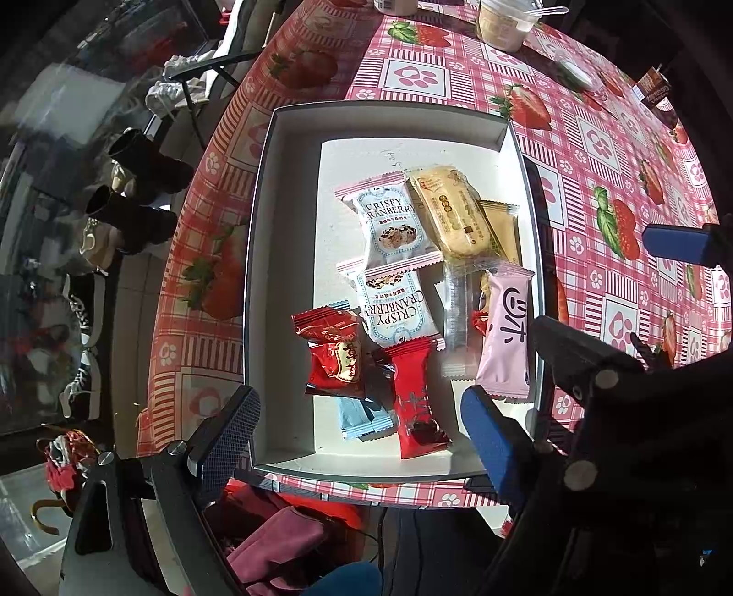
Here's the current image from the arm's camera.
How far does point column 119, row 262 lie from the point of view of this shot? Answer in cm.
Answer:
65.5cm
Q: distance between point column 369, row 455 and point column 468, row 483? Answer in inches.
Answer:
3.6in
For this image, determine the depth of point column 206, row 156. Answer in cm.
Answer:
16.7cm
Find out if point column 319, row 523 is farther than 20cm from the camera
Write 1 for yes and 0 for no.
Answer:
1
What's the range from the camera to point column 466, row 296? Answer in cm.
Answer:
19.2cm
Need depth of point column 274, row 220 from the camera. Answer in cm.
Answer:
21.4cm
